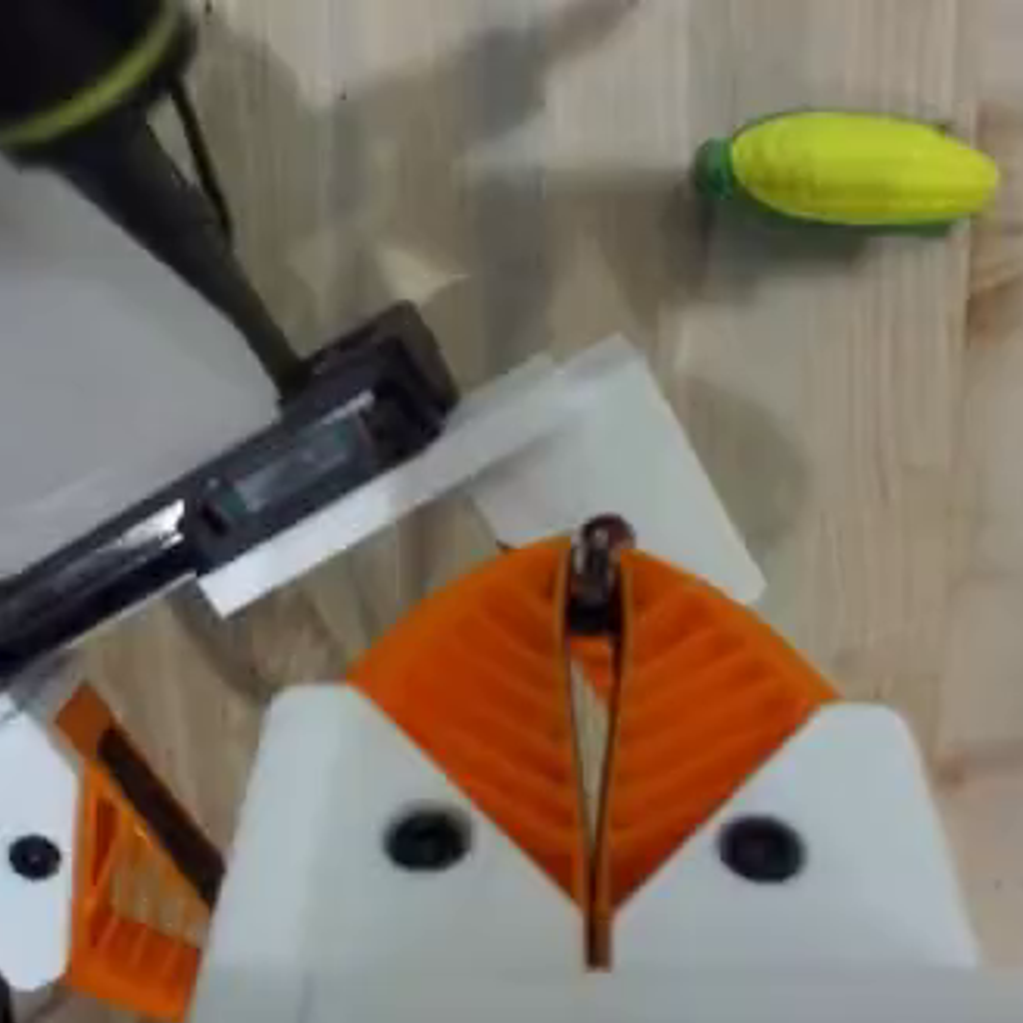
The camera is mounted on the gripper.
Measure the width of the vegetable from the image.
1.3 inches
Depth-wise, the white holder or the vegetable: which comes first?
The white holder
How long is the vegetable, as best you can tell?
3.6 inches
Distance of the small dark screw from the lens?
7.3 inches
